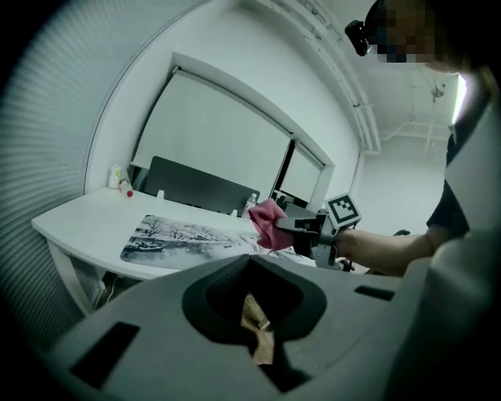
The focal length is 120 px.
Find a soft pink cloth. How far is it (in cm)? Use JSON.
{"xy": [267, 212], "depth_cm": 28.3}
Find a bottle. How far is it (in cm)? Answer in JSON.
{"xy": [251, 202], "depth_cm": 88.0}
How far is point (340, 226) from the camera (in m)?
0.194
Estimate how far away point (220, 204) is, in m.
0.855
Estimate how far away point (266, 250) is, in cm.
57.4
